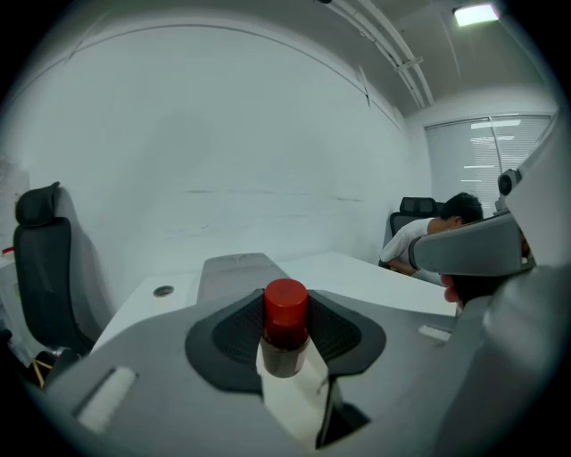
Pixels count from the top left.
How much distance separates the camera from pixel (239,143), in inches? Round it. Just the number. 19
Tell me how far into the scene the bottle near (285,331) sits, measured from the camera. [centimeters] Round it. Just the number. 8
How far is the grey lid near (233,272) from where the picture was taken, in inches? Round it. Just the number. 12
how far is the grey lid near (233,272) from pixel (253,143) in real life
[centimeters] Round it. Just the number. 51
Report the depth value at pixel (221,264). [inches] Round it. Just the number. 14
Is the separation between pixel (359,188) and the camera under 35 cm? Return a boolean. False
